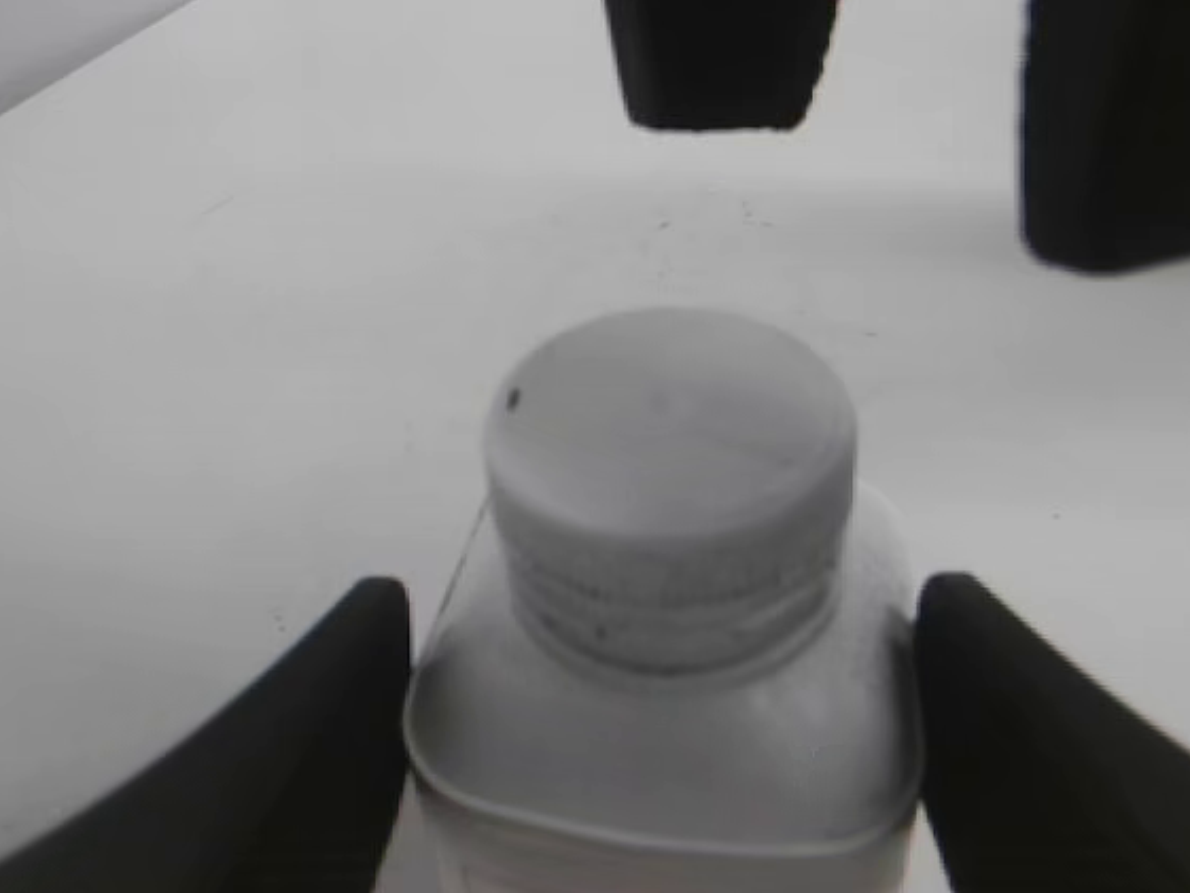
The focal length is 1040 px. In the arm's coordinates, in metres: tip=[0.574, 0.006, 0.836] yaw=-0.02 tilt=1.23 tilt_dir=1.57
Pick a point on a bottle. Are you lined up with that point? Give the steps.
Bottle: pixel (662, 692)
Going straight down, the gripper lands at: (664, 657)
Error right in the picture ≈ 0.000 m
Error up in the picture ≈ -0.015 m
Picture right, in the arm's axes = (cos(yaw), sin(yaw)) = (cos(-0.02), sin(-0.02)) = (1.000, -0.020)
Picture up, in the arm's axes = (-sin(yaw), cos(yaw)) = (0.020, 1.000)
Move = error right × picture right + error up × picture up = 0.000 × (1.000, -0.020) + (-0.015) × (0.020, 1.000) = (0.000, -0.015) m
Goal = tip + move = (0.574, 0.006) + (0.000, -0.015) = (0.574, -0.009) m
Length of the move = √(0.000² + (-0.015)²) = 0.015 m
Lined up (within 0.02 m)? 0.015 < 0.02, so yes
